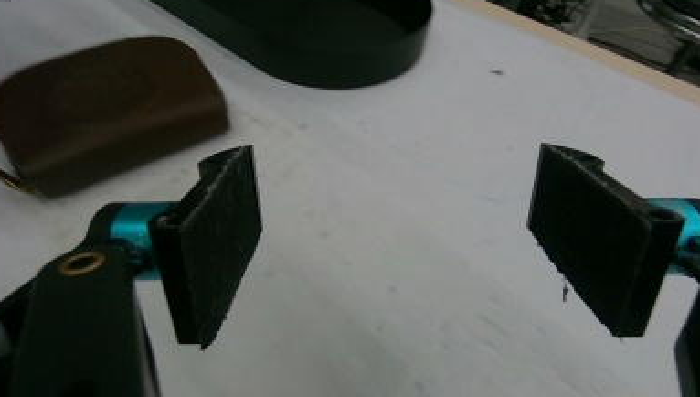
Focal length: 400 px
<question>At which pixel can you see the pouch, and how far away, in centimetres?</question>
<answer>x=105, y=110, 21 centimetres</answer>
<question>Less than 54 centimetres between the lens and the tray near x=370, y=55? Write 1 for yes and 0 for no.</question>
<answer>1</answer>
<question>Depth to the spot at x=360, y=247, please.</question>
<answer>approximately 19 centimetres</answer>
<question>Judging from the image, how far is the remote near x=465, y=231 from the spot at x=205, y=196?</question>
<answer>I can't spot any remote.</answer>
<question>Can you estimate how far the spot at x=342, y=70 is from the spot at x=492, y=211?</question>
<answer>approximately 13 centimetres</answer>
